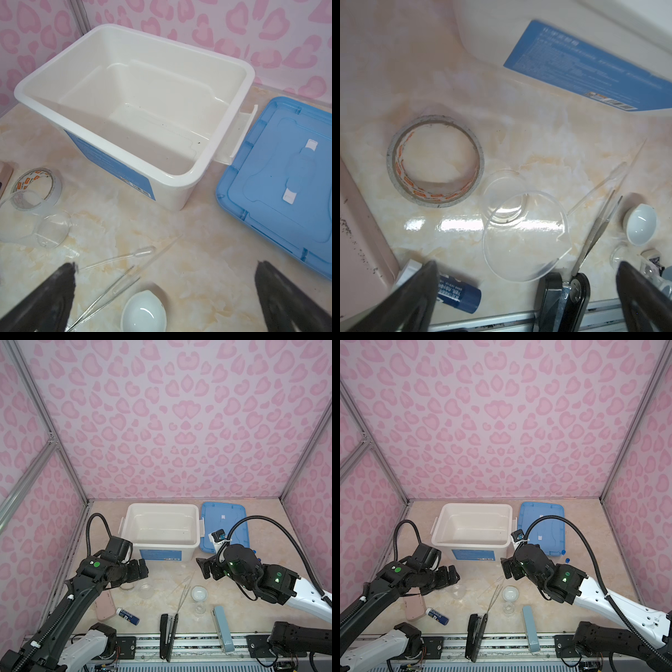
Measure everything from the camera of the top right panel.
(1) Tell me how far the end effector's fingertips are from the tape roll seen at <435, 160>. Measure in inches.
Solution: 6.4 inches.
